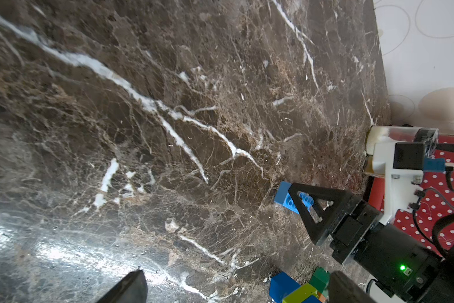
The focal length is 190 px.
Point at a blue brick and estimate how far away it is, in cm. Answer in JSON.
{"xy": [284, 285], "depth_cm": 31.7}
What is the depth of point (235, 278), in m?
0.275
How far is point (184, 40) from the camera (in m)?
0.171
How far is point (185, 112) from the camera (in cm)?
18.5
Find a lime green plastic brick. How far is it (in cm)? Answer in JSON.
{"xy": [298, 296], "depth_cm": 29.5}
